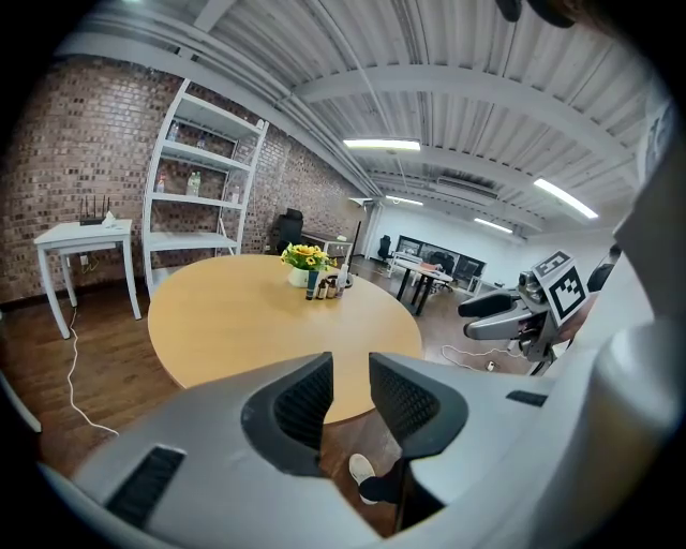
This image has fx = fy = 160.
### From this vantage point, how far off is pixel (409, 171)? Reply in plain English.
Measured from the camera, pixel (409, 171) is 3.69 metres away.

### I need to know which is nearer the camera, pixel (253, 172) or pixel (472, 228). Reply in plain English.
For pixel (253, 172) versus pixel (472, 228), closer to the camera is pixel (253, 172).

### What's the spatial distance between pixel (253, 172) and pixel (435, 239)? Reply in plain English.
Measured in 3D, the distance from pixel (253, 172) to pixel (435, 239) is 5.69 metres.

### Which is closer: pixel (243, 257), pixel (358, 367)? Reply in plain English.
When pixel (243, 257) and pixel (358, 367) are compared by distance to the camera, the closer is pixel (358, 367).

